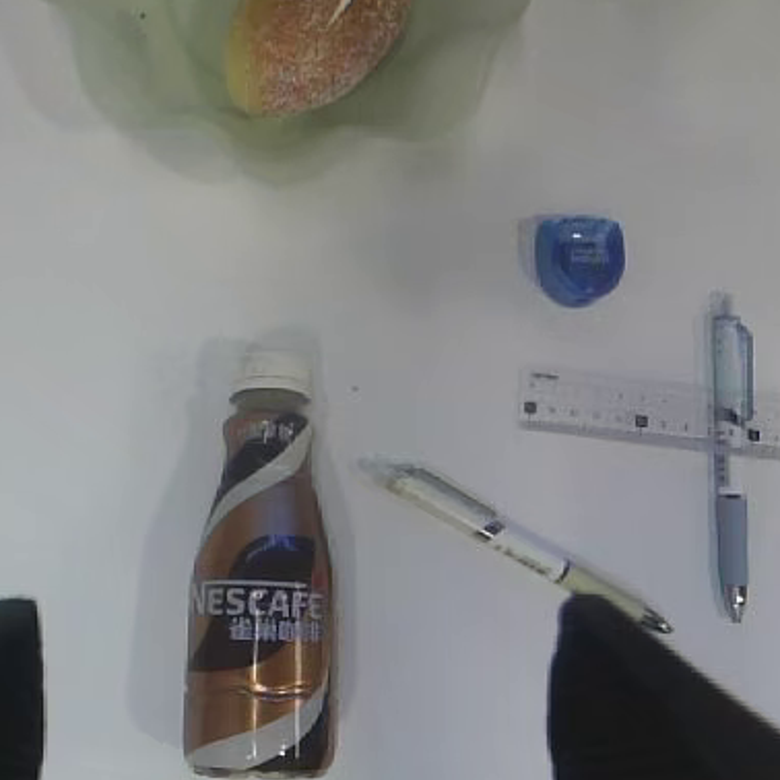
Find the true width of the coffee bottle @ (258, 712). (in meters) Just the number. -> 0.051
i need the depth for the coffee bottle @ (258, 712)
(in meters) Just the number. -> 0.362
Estimate the camera's range to the bread @ (322, 13). (in meters) Just the number. -> 0.413
How much length does the coffee bottle @ (258, 712) have? (in meters) Just the number. -> 0.161
Estimate the distance between the camera and the white cap @ (267, 368). (in meters) Just the number. -> 0.411
